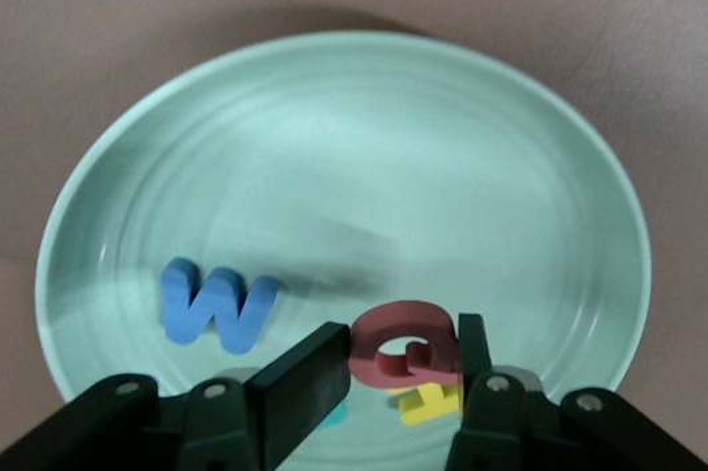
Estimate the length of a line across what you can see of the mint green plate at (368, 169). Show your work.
Physical size: about 17.7 cm
Opposite edges: (51, 215), (641, 215)
Size in pixels = 641 - 51 = 590 px
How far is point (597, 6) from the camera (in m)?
0.170
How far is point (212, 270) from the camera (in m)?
0.182
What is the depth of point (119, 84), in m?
0.159
